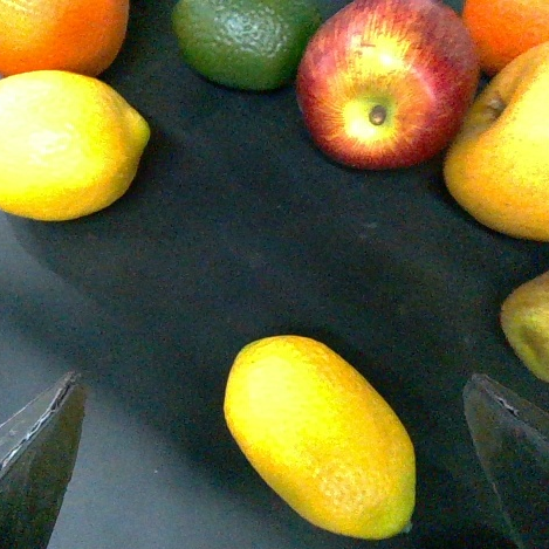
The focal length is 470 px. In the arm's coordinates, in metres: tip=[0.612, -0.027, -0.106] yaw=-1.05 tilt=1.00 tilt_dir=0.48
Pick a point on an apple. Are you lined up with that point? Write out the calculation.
Apple: pixel (385, 80)
Spot straight below the gripper: (238, 442)
Offset right in the image: about 0.056 m
Offset up in the image: about 0.140 m
Image right, in the arm's axes = (cos(yaw), sin(yaw)) = (cos(-1.05), sin(-1.05)) = (0.498, -0.867)
Image up, in the arm's axes = (-sin(yaw), cos(yaw)) = (0.867, 0.498)
Move = offset right * image right + offset up * image up = 0.056 * (0.498, -0.867) + 0.140 * (0.867, 0.498) = (0.149, 0.021) m
Target = tip + move = (0.612, -0.027) + (0.149, 0.021) = (0.761, -0.006) m
Length of the move = sqrt(0.149^2 + 0.021^2) = 0.150 m
Lined up (within 0.02 m)? 0.150 >= 0.02, so no
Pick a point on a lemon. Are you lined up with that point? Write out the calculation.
Lemon: pixel (321, 433)
Spot straight below the gripper: (238, 442)
Offset right in the image: about 0.027 m
Offset up in the image: about 0.002 m
Image right, in the arm's axes = (cos(yaw), sin(yaw)) = (cos(-1.05), sin(-1.05)) = (0.498, -0.867)
Image up, in the arm's axes = (-sin(yaw), cos(yaw)) = (0.867, 0.498)
Move = offset right * image right + offset up * image up = 0.027 * (0.498, -0.867) + 0.002 * (0.867, 0.498) = (0.015, -0.022) m
Target = tip + move = (0.612, -0.027) + (0.015, -0.022) = (0.627, -0.049) m
Length of the move = sqrt(0.015^2 + (-0.022)^2) = 0.027 m
Lined up (within 0.02 m)? 0.027 >= 0.02, so no
